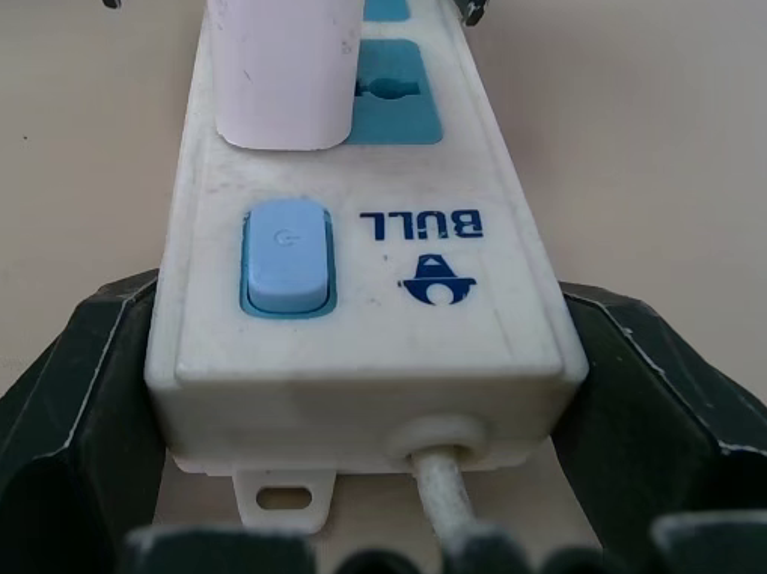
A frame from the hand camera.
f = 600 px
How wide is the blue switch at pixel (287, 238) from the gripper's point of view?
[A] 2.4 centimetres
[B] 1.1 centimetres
[B]

